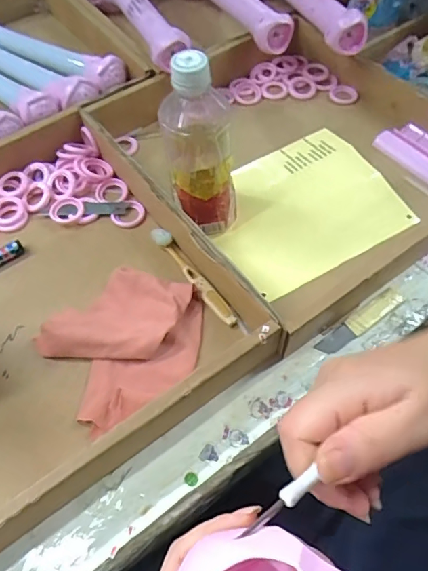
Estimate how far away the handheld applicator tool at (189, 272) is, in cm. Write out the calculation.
Edge pixels: (155, 228), (234, 326)
Actual size parallel to the image plane ≈ 12.8 cm
Size in the image = sqrt((234 - 155)^2 + (326 - 228)^2) = 126 px
Focal length ≈ 450 px
Depth = focal length * actual size / size in the image = 450 * 12.8 / 126 = 45.7 cm
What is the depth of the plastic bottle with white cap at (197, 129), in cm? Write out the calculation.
Edge pixels: (192, 48), (204, 232)
Actual size parallel to the image plane ≈ 17.2 cm
Size in the image = sqrt((204 - 192)^2 + (232 - 48)^2) = 184 px
Depth = focal length * actual size / size in the image = 450 * 17.2 / 184 = 42.1 cm
